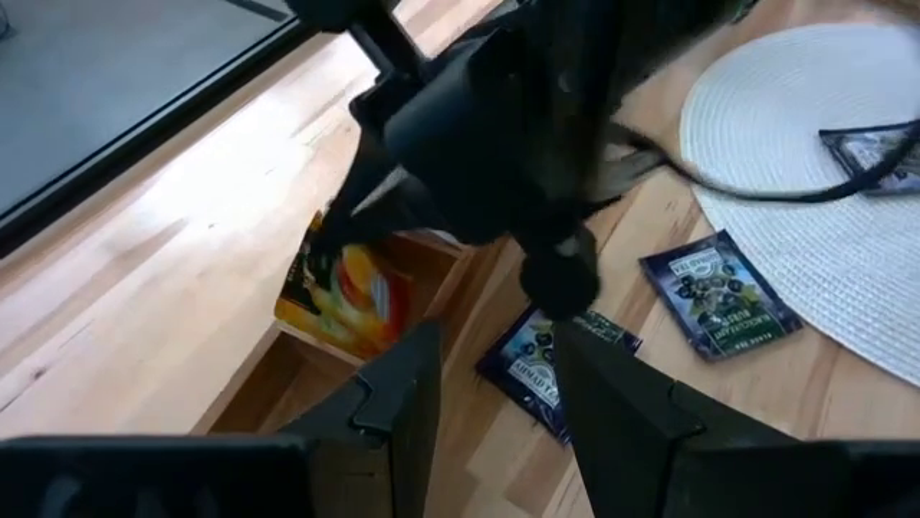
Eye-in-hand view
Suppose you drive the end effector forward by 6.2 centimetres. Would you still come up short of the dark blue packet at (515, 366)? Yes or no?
Yes.
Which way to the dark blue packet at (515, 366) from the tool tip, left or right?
Right.
